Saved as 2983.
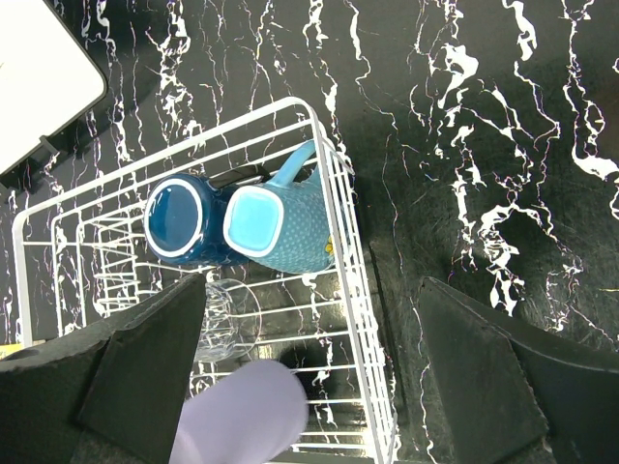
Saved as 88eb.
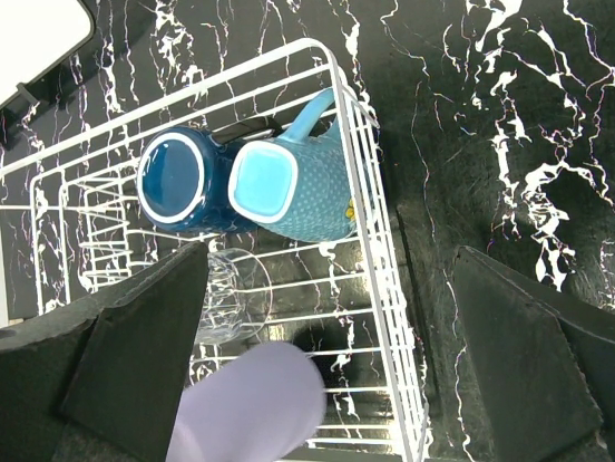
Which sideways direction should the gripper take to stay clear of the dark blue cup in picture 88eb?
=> Right
